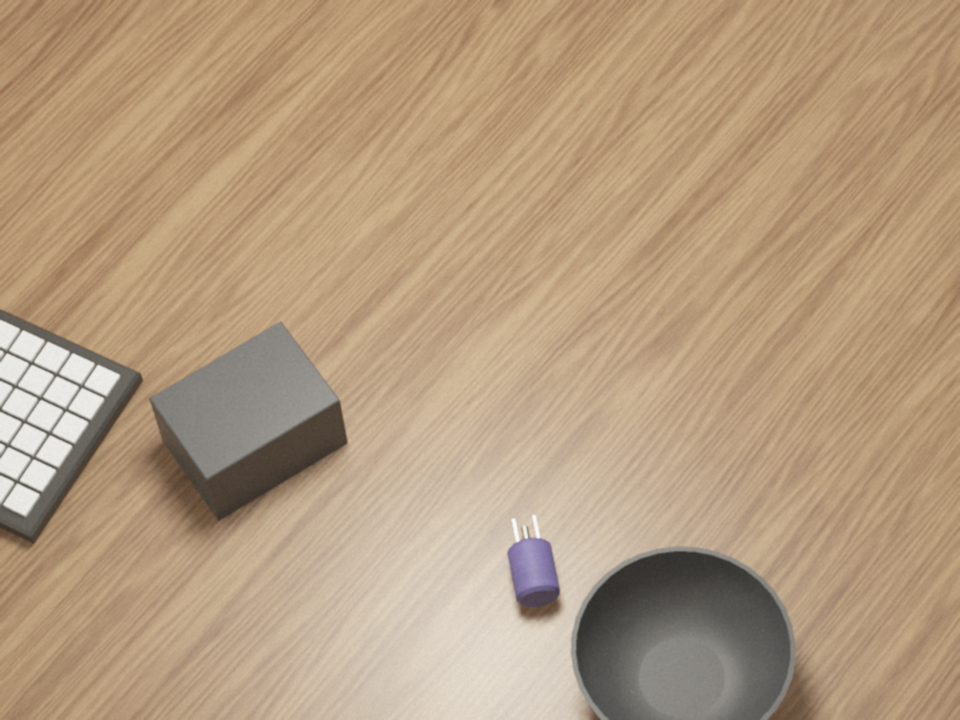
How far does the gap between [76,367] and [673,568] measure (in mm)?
406

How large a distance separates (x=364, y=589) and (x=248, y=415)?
128 millimetres

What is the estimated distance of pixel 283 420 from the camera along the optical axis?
1.685m

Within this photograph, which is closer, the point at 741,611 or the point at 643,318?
the point at 741,611

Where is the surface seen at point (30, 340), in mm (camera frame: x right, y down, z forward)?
(-288, -13, 1769)

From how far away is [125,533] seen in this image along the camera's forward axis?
171.6 cm

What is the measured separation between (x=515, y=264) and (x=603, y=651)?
11.32 inches

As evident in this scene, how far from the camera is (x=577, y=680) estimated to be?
5.253 ft

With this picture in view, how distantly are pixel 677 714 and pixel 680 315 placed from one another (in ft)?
0.909

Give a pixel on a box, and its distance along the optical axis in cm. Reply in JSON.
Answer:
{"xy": [249, 420], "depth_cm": 168.6}

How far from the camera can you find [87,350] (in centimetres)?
176.7

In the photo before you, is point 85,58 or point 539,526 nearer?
point 539,526

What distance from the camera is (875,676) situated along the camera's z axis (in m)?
1.645

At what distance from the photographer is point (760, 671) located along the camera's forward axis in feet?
5.362

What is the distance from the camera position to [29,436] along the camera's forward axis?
173.4 cm

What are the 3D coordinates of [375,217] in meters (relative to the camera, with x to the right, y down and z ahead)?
(-0.069, -0.094, 1.823)

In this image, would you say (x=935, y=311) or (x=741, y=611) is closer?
(x=741, y=611)

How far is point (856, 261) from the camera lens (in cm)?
178.9
